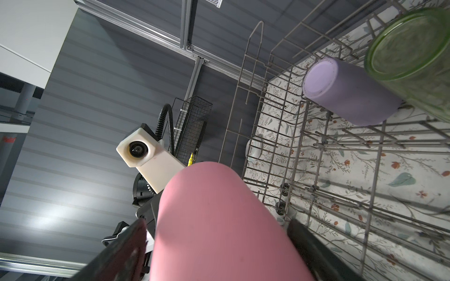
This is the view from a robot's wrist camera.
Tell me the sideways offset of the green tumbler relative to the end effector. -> Right by 179 mm
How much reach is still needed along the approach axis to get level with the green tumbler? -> 102 mm
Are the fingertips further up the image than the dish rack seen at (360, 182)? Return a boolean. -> False
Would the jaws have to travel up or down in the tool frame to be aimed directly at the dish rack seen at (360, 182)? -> Down
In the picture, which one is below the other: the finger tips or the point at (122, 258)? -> The point at (122, 258)
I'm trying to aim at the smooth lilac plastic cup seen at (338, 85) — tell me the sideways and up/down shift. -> Right by 176 mm; up by 48 mm
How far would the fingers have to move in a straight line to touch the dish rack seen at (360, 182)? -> 353 mm
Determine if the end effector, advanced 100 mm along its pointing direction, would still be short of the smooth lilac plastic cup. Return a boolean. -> True
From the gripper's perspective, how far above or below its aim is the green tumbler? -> Up by 84 mm
